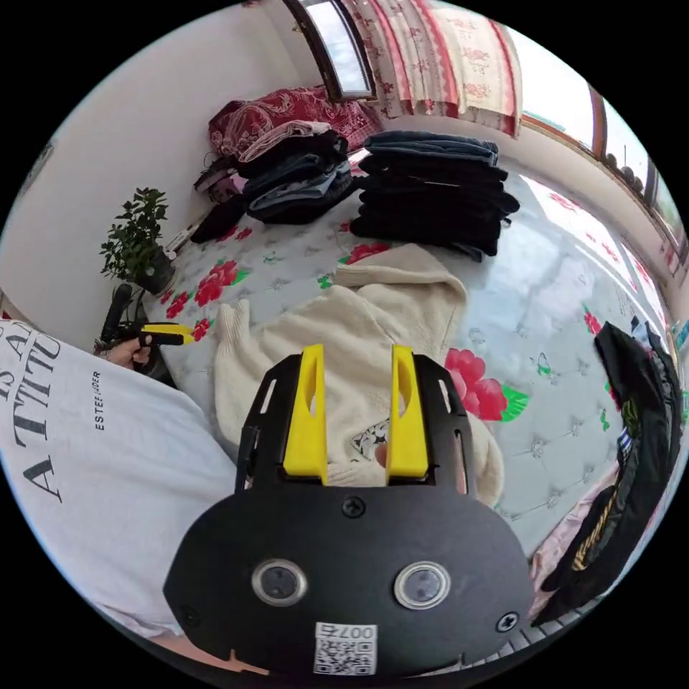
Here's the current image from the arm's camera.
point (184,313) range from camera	71.0 cm
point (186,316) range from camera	69.5 cm
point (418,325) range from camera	43.5 cm
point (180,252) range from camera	107.4 cm
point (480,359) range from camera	37.0 cm
